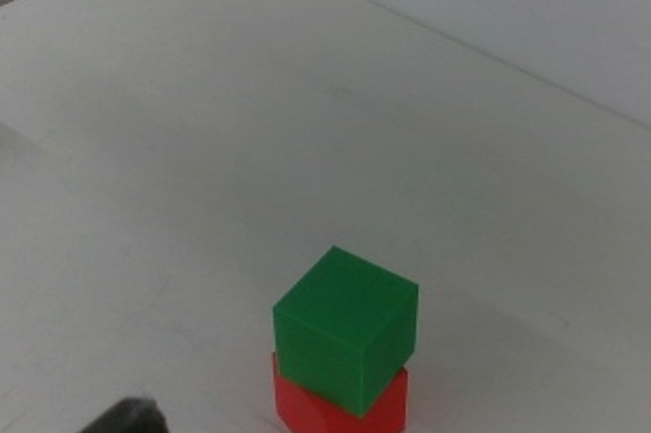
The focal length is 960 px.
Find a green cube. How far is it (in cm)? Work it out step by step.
Position in the image: (344, 314)
Edge pixels: (311, 389), (377, 267)
Apparent span = √((377 − 311)² + (389 − 267)²) = 139 px
True span ≈ 6.7 cm
Depth = focal length × true span / apparent span = 960 × 6.7 / 139 = 46.3 cm
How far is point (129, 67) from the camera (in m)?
0.75
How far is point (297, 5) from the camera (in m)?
0.82
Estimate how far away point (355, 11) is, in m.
0.82
